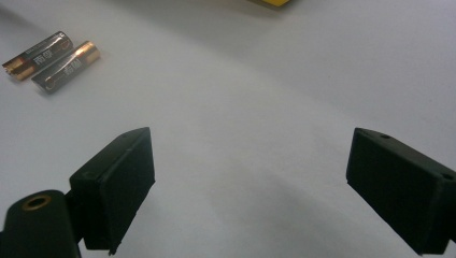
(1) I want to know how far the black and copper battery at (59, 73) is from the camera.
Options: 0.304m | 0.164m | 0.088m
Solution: 0.164m
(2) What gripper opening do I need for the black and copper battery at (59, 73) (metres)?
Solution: 0.014m.
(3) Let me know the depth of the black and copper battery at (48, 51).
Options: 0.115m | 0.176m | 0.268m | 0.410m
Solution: 0.176m
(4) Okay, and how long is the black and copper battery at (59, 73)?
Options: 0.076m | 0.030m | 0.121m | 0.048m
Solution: 0.048m
